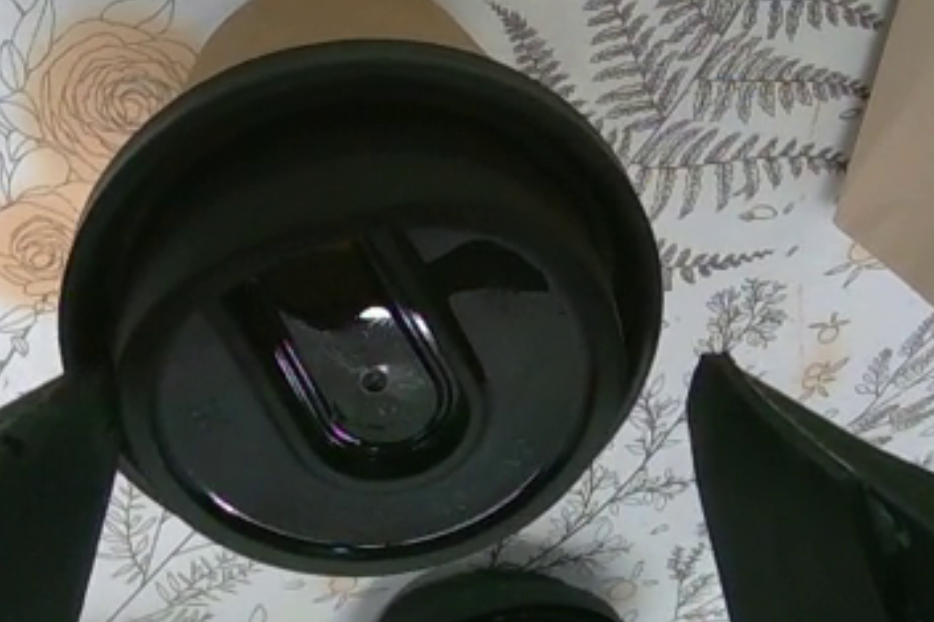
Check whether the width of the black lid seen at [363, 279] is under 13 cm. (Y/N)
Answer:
Y
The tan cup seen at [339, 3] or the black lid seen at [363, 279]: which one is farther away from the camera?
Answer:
tan cup
